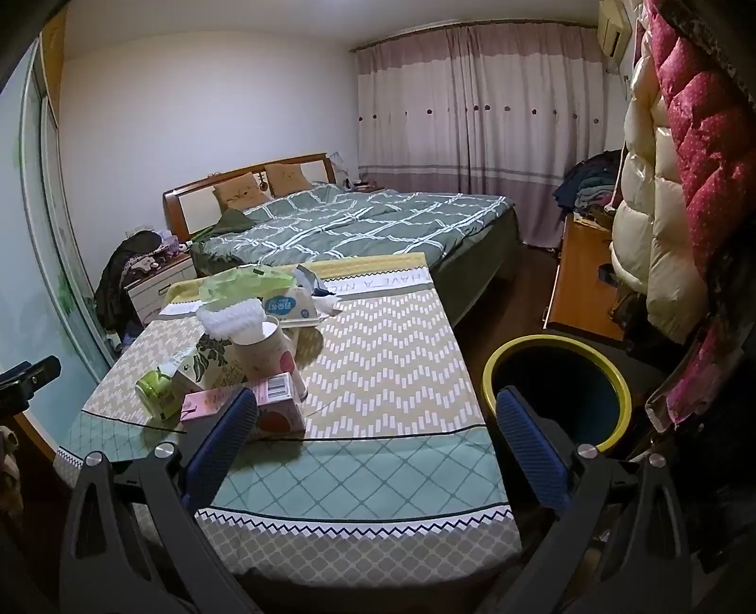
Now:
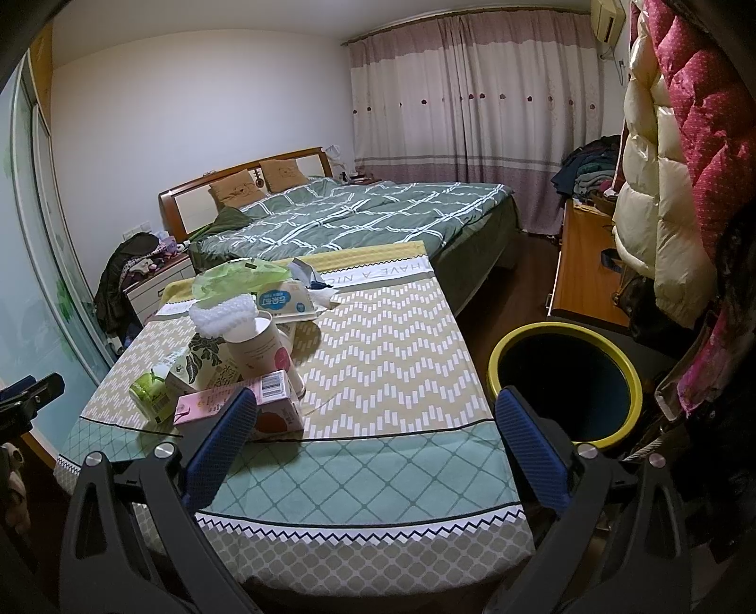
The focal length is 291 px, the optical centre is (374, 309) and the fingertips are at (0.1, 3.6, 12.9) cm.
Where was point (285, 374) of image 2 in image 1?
[289, 376]
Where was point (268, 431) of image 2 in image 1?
[271, 430]
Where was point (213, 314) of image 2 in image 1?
[222, 317]
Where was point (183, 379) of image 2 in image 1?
[190, 378]
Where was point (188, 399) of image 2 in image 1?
[195, 397]
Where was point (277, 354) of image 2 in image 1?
[282, 358]
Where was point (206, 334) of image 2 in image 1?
[216, 336]
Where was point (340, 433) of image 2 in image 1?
[340, 434]
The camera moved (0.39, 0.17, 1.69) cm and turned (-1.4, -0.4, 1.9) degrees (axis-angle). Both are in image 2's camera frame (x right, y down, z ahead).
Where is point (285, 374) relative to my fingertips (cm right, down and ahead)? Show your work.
Same point in image 1: (289, 376)
Lens distortion: small
With the camera's turn undone = (289, 376) rotated by (1.4, 0.4, -1.9) degrees = (294, 371)
Disparity in x = 294 − 285 = 9 px, too small to triangulate
Depth ≈ 25.5 cm
Right of the camera ≈ -8.3 cm
Down from the camera ≈ 6.0 cm
From the fingertips = (right, down, depth) − fingertips = (-8.3, 6.0, 25.5) − (0.1, 3.6, 12.9) = (-8.4, 2.4, 12.6) cm
Between the fingers? no
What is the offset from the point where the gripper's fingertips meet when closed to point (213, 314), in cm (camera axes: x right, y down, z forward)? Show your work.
Same point in image 1: (222, 317)
Lens distortion: too large to triangulate
Depth ≈ 24.8 cm
Right of the camera ≈ -15.5 cm
Down from the camera ≈ 0.5 cm
From the fingertips = (right, down, depth) − fingertips = (-15.5, 0.5, 24.8) − (0.1, 3.6, 12.9) = (-15.6, -3.1, 11.9) cm
Between the fingers? no
